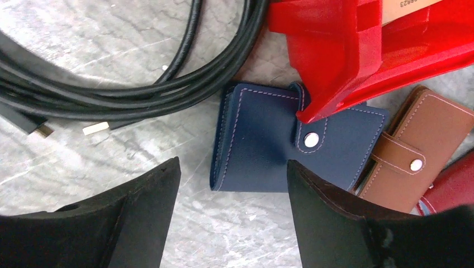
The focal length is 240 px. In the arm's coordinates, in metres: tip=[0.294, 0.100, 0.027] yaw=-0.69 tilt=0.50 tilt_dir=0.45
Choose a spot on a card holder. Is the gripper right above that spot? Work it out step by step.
Card holder: pixel (264, 138)
Where the gripper would land: (232, 163)
Error right in the picture ≈ 0.019 m
Error up in the picture ≈ 0.016 m
Picture right, in the arm's axes = (cos(yaw), sin(yaw)) = (cos(-0.69), sin(-0.69)) = (0.771, -0.637)
Picture up, in the arm's axes = (-sin(yaw), cos(yaw)) = (0.637, 0.771)
Move = error right * picture right + error up * picture up = 0.019 * (0.771, -0.637) + 0.016 * (0.637, 0.771) = (0.025, 0.000) m
New position = tip + move = (0.294, 0.100) + (0.025, 0.000) = (0.319, 0.100) m
Length of the move = sqrt(0.025^2 + 0.000^2) = 0.025 m
Lined up (within 0.02 m)? 0.025 >= 0.02, so no
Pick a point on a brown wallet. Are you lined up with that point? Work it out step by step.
Brown wallet: pixel (431, 125)
Where the gripper would land: (232, 163)
Error right in the picture ≈ 0.153 m
Error up in the picture ≈ 0.010 m
Picture right, in the arm's axes = (cos(yaw), sin(yaw)) = (cos(-0.69), sin(-0.69)) = (0.771, -0.637)
Picture up, in the arm's axes = (-sin(yaw), cos(yaw)) = (0.637, 0.771)
Move = error right * picture right + error up * picture up = 0.153 * (0.771, -0.637) + 0.010 * (0.637, 0.771) = (0.124, -0.090) m
New position = tip + move = (0.294, 0.100) + (0.124, -0.090) = (0.418, 0.010) m
Length of the move = sqrt(0.124^2 + (-0.090)^2) = 0.153 m
Lined up (within 0.02 m)? 0.153 >= 0.02, so no
